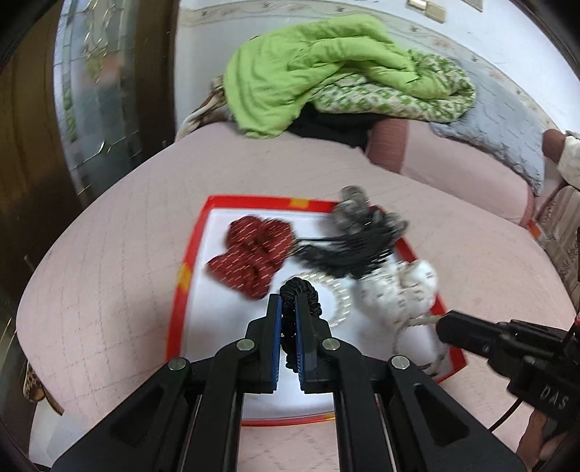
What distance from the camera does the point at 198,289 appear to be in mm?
207

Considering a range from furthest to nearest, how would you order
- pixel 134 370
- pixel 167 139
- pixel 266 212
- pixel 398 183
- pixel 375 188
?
pixel 167 139
pixel 398 183
pixel 375 188
pixel 266 212
pixel 134 370

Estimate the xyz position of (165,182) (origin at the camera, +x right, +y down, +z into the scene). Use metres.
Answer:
(-0.230, -0.112, 0.362)

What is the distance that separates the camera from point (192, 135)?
562 millimetres

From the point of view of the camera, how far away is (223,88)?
545 millimetres

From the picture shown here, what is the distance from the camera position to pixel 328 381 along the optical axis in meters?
0.064

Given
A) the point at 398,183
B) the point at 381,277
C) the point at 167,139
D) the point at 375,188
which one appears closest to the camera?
the point at 381,277

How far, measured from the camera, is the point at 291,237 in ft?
0.743

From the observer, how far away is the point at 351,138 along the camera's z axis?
62.1 centimetres

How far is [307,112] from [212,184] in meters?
0.413

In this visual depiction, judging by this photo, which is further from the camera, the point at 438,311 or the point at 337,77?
the point at 337,77

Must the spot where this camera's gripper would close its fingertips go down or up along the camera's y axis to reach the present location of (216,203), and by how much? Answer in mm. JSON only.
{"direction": "up", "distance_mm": 89}

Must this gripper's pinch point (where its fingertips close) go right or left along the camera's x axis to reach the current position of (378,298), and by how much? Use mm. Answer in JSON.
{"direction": "right", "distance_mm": 85}

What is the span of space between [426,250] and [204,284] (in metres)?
0.334

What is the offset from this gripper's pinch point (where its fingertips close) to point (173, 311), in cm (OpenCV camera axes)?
(-9.4, 2.1, 2.9)

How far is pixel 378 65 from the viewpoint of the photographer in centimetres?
47.9

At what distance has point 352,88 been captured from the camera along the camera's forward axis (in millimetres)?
535

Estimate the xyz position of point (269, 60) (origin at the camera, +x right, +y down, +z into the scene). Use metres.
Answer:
(-0.056, -0.538, 0.497)

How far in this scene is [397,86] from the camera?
486 mm

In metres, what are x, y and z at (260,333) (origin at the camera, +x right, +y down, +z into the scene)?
(-0.012, 0.039, 0.089)

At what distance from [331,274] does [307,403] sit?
13.6cm

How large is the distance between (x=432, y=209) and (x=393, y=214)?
0.853 ft

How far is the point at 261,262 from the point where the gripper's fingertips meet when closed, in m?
0.080

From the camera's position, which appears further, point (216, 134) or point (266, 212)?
point (216, 134)

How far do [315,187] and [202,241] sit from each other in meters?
0.246

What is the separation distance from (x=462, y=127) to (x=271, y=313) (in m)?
0.776

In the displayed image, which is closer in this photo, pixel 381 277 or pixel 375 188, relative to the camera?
pixel 381 277
